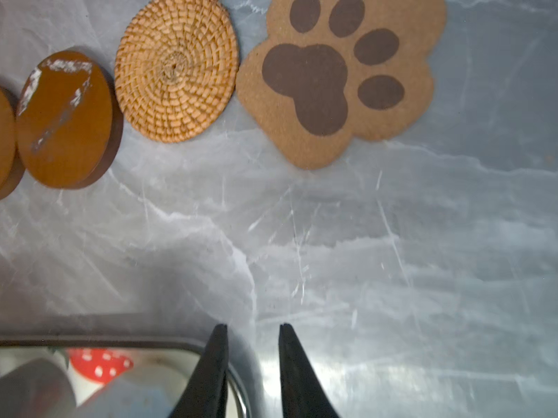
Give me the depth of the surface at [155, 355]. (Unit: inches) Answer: 6.4
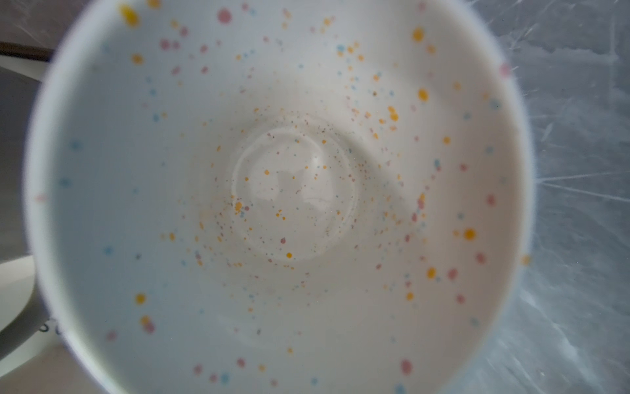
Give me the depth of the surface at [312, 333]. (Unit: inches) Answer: 3.0
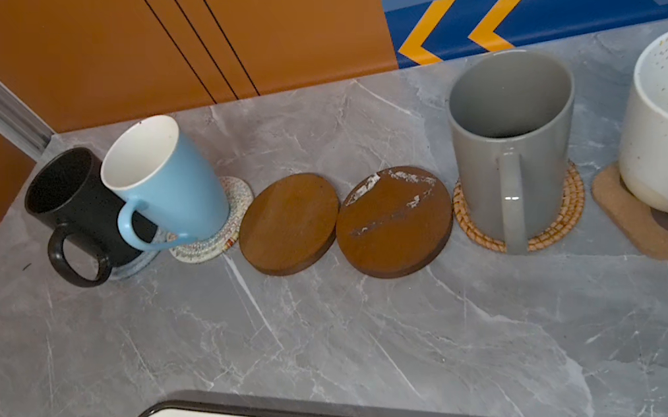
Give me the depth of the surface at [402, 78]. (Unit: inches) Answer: 20.7
